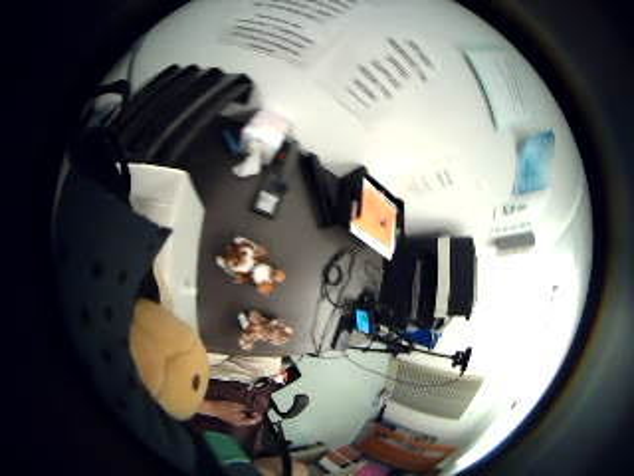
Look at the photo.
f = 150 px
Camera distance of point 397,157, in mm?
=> 496 millimetres
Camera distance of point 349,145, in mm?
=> 499 millimetres
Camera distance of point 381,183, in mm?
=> 655 millimetres
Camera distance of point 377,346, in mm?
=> 1708 millimetres
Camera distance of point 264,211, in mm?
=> 440 millimetres
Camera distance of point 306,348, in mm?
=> 455 millimetres
